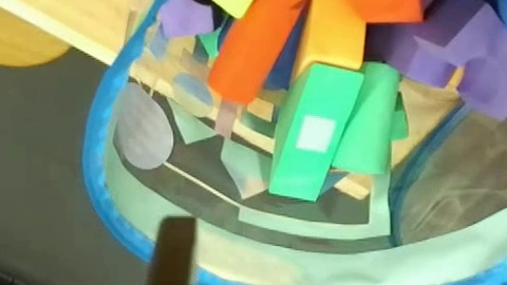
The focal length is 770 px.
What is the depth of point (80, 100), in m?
2.19
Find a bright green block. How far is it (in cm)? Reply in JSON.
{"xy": [316, 130], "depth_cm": 53.7}
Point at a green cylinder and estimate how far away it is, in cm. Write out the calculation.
Location: (368, 117)
Edges: (357, 173), (391, 68)
Size in the image = sqrt((391 - 357)^2 + (173 - 68)^2) = 110 px
Real size: about 8.1 cm
Distance = focal length * real size / size in the image = 770 * 8.1 / 110 = 56.7 cm
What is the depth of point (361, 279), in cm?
49.9
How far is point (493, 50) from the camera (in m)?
0.49
